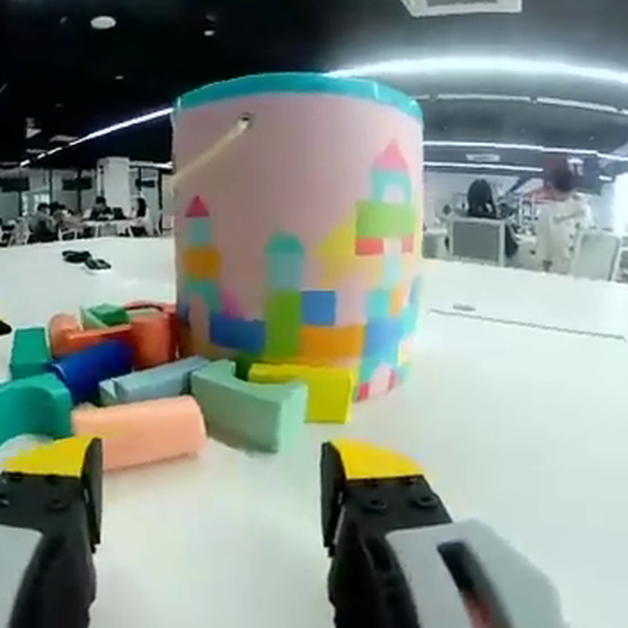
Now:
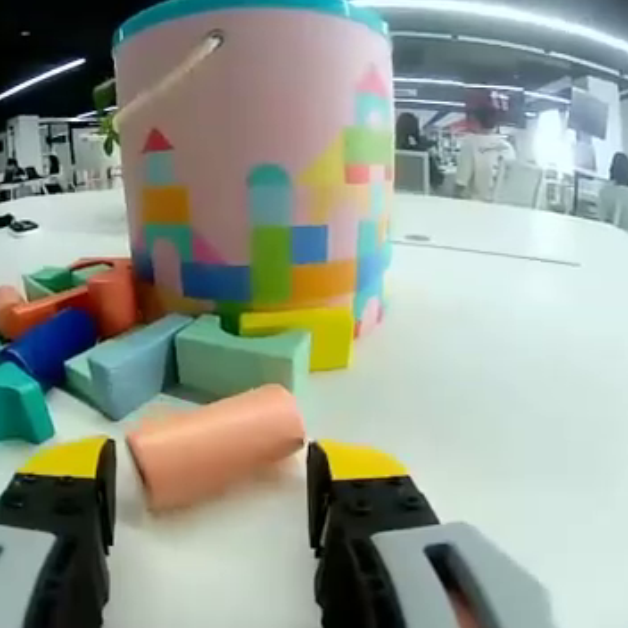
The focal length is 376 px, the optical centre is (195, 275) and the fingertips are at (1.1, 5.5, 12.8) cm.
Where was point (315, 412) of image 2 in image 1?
[304, 455]
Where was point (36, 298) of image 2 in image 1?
[89, 328]
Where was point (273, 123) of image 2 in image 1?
[293, 198]
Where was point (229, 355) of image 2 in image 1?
[230, 395]
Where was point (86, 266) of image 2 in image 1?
[138, 308]
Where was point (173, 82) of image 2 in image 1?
[211, 158]
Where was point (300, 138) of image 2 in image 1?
[316, 211]
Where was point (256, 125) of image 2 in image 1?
[277, 199]
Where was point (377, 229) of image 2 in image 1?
[391, 297]
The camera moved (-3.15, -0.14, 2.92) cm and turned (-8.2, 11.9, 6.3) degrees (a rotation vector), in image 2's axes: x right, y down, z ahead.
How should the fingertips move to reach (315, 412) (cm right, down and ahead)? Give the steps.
Match in image 1: (304, 455)
Lens distortion: large, but it has little effect on this depth
Corrected for the turn = (304, 455) rotated by (8.2, -11.9, -6.3) degrees = (234, 379)
Parallax in x = 234 - 315 = -81 px
Pixels from centre = 234 - 195 = 39 px
Depth = (focal length · move right - pixels from centre · move ahead) / parallax = (376 · (-3.15) - 39 · 2.92) / (-81) = (-1184.4 - 113.88) / (-81) = -1298.28 / (-81) = 16.0 cm
Right of the camera ≈ 5.5 cm
Down from the camera ≈ 6.3 cm
From the fingertips = (right, down, depth) - fingertips = (5.5, 6.3, 16.0) - (1.1, 5.5, 12.8) = (4.4, 0.8, 3.2) cm
If I closed now, would that point be between the fingertips? no
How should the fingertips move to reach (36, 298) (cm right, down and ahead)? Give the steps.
Match in image 1: (89, 328)
Lens distortion: too large to triangulate
Depth ≈ 25.6 cm
Right of the camera ≈ -11.6 cm
Down from the camera ≈ 1.7 cm
From the fingertips = (right, down, depth) - fingertips = (-11.6, 1.7, 25.6) - (1.1, 5.5, 12.8) = (-12.7, -3.8, 12.8) cm
If I closed now, would that point be between the fingertips? no
